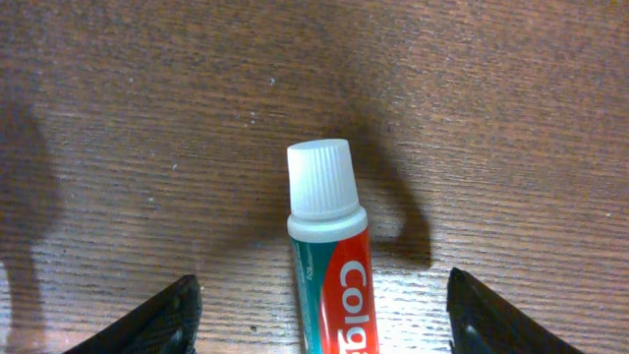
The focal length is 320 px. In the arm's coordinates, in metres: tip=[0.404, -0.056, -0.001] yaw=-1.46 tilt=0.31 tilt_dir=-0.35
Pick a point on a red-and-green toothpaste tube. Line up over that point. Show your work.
Red-and-green toothpaste tube: at (328, 234)
Where the gripper would land: (310, 293)
Offset right in the image ≈ 0.003 m
Offset up in the image ≈ 0.023 m
Image right, in the arm's axes = (cos(yaw), sin(yaw)) = (cos(-1.46), sin(-1.46)) = (0.111, -0.994)
Image up, in the arm's axes = (-sin(yaw), cos(yaw)) = (0.994, 0.111)
Move = offset right * image right + offset up * image up = 0.003 * (0.111, -0.994) + 0.023 * (0.994, 0.111) = (0.023, 0.000) m
New position = tip + move = (0.404, -0.056) + (0.023, 0.000) = (0.427, -0.056) m
Distance to move = sqrt(0.023^2 + 0.000^2) = 0.023 m
Lined up before moving (within 0.02 m)? 0.023 >= 0.02, so no
